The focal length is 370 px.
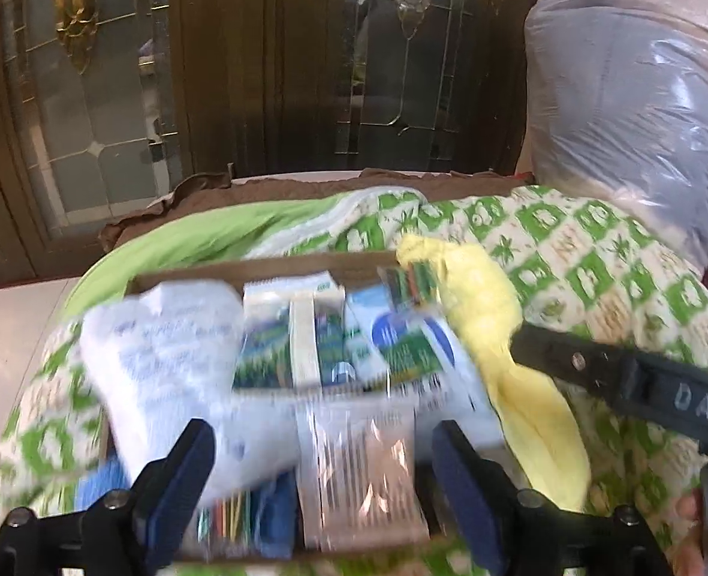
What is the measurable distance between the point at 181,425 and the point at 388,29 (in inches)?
37.83

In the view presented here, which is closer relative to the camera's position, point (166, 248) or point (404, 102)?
point (166, 248)

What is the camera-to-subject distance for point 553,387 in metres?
0.212

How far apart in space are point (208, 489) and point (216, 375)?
0.198 feet

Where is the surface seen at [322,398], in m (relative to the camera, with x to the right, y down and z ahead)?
(-0.017, 0.060, 0.196)

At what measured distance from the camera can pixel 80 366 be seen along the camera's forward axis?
20.9 cm

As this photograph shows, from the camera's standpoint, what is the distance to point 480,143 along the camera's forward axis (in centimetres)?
101.4

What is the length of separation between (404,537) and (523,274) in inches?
9.27

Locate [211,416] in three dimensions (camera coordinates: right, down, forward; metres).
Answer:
(-0.071, 0.063, 0.167)

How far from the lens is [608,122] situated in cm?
32.4

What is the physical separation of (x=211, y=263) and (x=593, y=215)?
33.1 cm

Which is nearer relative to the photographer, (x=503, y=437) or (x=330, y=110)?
(x=503, y=437)

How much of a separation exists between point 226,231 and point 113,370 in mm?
153

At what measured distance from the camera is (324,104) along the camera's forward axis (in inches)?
34.25

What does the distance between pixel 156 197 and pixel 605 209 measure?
105.2 centimetres

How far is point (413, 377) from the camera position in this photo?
20.6 centimetres

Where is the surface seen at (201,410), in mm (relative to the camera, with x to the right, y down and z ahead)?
(-76, 60, 166)

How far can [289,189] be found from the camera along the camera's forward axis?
1.637ft

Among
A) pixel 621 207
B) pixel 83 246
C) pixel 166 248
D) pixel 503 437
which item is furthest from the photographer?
pixel 83 246

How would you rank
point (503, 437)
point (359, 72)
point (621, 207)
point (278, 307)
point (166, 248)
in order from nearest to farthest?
point (503, 437) → point (278, 307) → point (166, 248) → point (621, 207) → point (359, 72)

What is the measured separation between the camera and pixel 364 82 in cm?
85.3

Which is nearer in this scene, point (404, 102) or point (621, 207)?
point (621, 207)

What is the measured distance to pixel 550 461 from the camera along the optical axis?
0.187m
